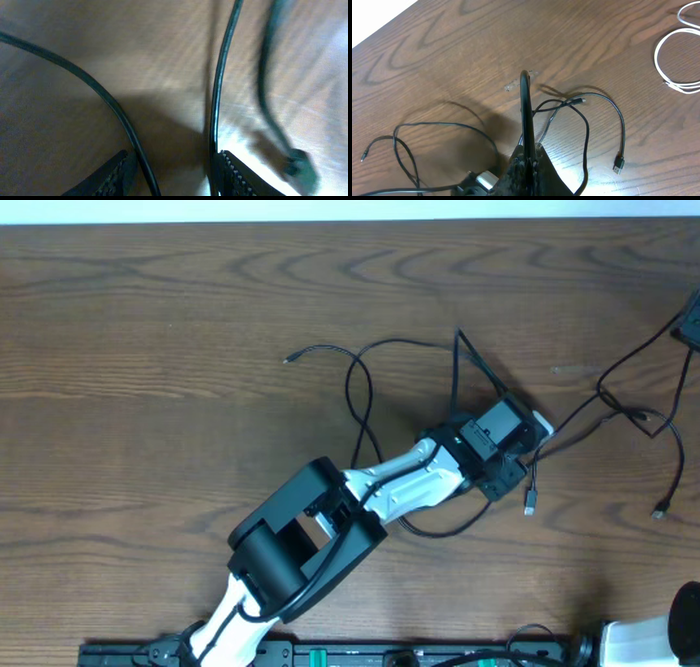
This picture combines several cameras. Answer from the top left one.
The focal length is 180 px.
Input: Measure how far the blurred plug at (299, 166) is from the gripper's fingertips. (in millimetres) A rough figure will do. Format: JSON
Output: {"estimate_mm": 77}
